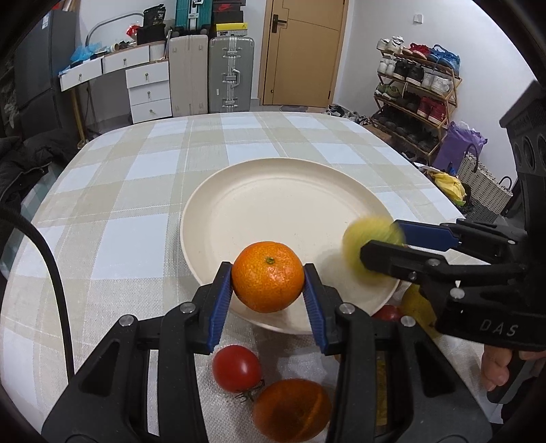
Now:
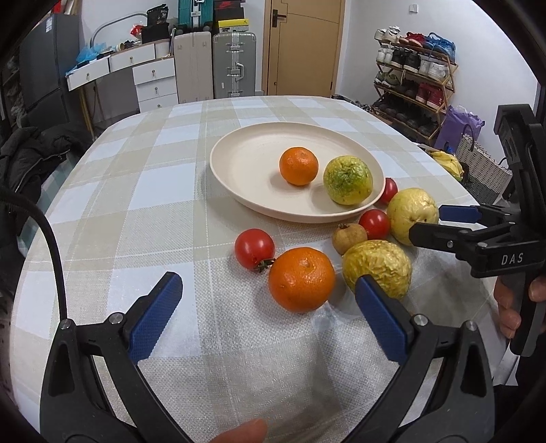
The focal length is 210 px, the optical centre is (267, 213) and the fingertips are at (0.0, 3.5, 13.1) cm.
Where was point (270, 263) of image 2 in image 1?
[255, 387]
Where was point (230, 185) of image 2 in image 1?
[203, 260]
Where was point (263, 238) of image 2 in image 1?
[246, 360]
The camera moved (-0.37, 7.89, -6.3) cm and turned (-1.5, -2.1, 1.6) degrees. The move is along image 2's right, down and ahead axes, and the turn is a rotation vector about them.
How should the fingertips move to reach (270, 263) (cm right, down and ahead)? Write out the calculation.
Same point in image 1: (255, 387)
Lens distortion: too large to triangulate
Depth by eye ~ 18.1 cm
Right of the camera = (x - centre x) * depth / focal length = (270 - 267) * 18.1 / 210 = 0.3 cm
Down from the camera = (y - centre y) * depth / focal length = (263 - 213) * 18.1 / 210 = 4.3 cm
From the fingertips = (right, down, depth) - fingertips = (0.3, 4.3, 18.1) - (0.0, 3.5, 13.1) = (0.3, 0.8, 5.0) cm
Would closing now pinch that exact spot? no
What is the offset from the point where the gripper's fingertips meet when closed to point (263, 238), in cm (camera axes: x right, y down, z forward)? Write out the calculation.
Same point in image 1: (246, 360)
Lens distortion: too large to triangulate
Depth by eye ~ 18.3 cm
Right of the camera = (x - centre x) * depth / focal length = (263 - 267) * 18.3 / 210 = -0.3 cm
Down from the camera = (y - centre y) * depth / focal length = (238 - 213) * 18.3 / 210 = 2.2 cm
From the fingertips = (right, down, depth) - fingertips = (-0.3, 2.2, 18.3) - (0.0, 3.5, 13.1) = (-0.3, -1.3, 5.2) cm
Would closing now pinch that exact spot? no
